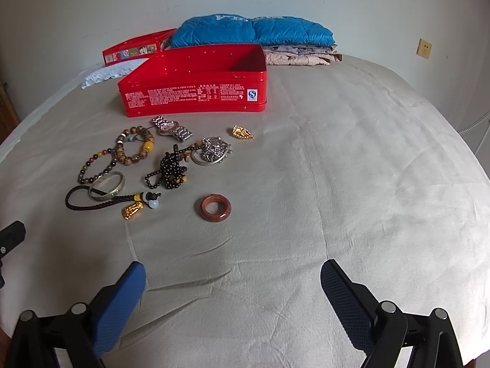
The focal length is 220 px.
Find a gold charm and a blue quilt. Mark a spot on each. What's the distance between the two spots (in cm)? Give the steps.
Gold charm: pixel (241, 133), depth: about 28.1 cm
Blue quilt: pixel (216, 29), depth: about 48.0 cm
Offset in the image plane: about 40.2 cm
Depth offset = 48.0 - 28.1 = 19.9 cm
Straight-line distance = sqrt(offset in the image plane^2 + depth offset^2) = sqrt(40.2^2 + 19.9^2) = 44.9 cm
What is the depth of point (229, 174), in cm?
23.9
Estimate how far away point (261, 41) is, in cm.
47.4
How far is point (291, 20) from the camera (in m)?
0.472
